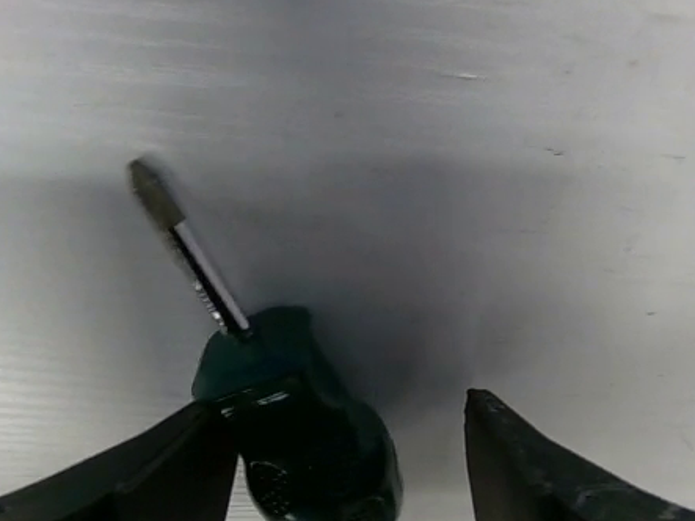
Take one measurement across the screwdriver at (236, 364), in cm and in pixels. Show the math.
Physical span ~ 2.7 cm
Opposite edges: (193, 389), (309, 323)
Apparent span = sqrt((309 - 193)**2 + (389 - 323)**2) = 133 px
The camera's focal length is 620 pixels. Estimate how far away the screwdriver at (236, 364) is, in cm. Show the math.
Distance = focal length * physical span / apparent span = 620 * 2.7 / 133 = 12.6 cm
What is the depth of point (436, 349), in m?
0.14
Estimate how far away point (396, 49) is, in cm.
10.0
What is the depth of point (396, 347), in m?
0.14
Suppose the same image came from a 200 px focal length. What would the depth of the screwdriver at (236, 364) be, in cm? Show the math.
Distance = focal length * physical span / apparent span = 200 * 2.7 / 133 = 4.1 cm
